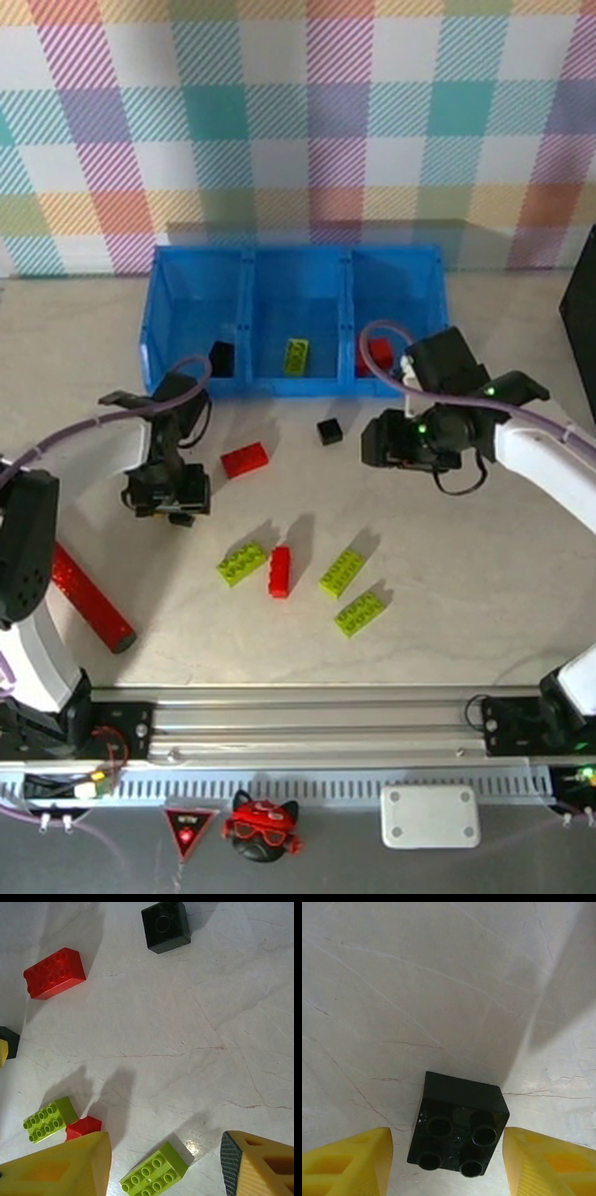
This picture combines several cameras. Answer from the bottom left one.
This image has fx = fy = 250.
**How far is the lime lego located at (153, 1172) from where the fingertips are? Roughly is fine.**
Something like 0.16 meters.

